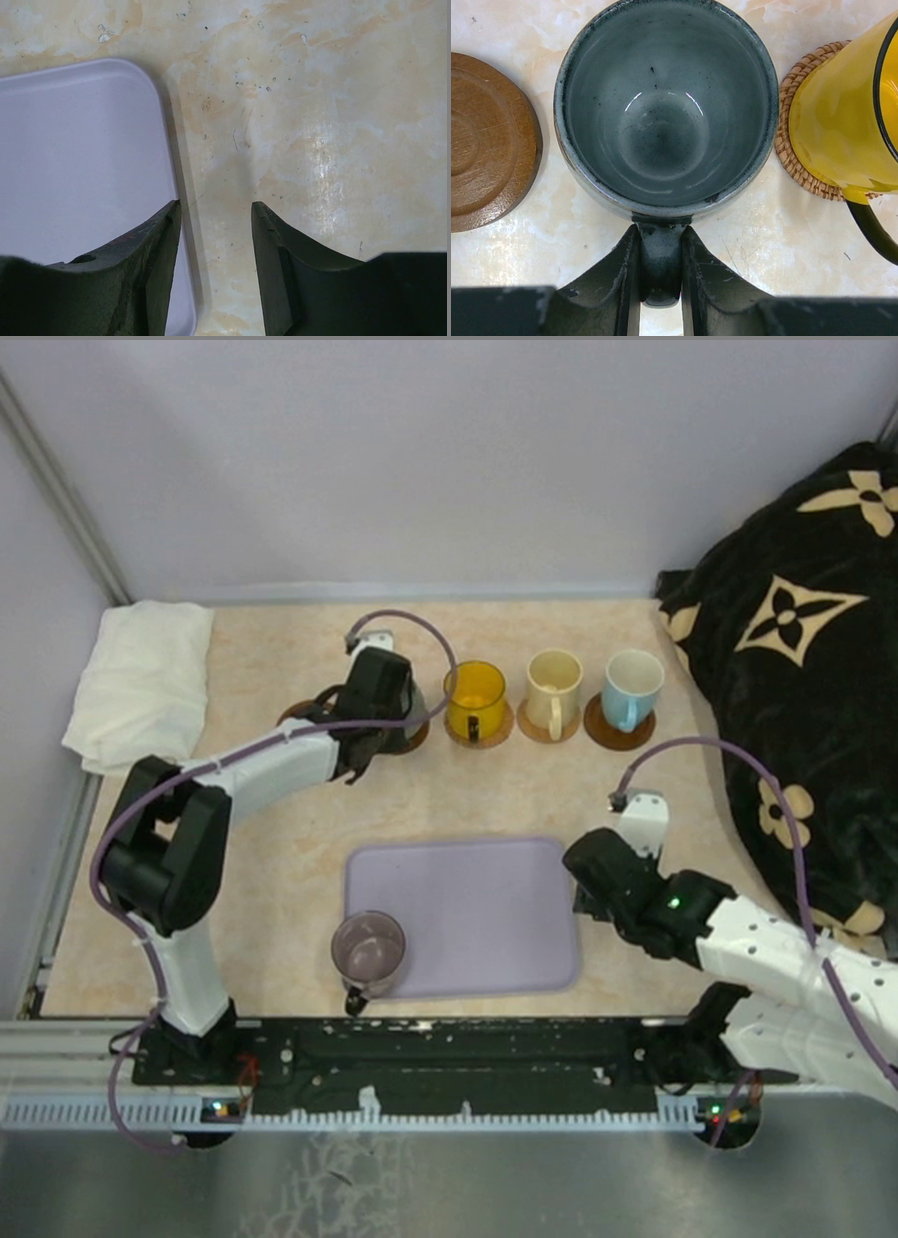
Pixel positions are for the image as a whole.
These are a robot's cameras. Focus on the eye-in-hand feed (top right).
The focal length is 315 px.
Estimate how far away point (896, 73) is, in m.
0.19
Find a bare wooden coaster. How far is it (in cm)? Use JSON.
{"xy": [456, 140], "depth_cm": 19.3}
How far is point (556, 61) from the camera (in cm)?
20.0
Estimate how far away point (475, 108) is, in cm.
19.0
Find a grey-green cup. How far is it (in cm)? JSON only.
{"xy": [664, 104], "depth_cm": 13.5}
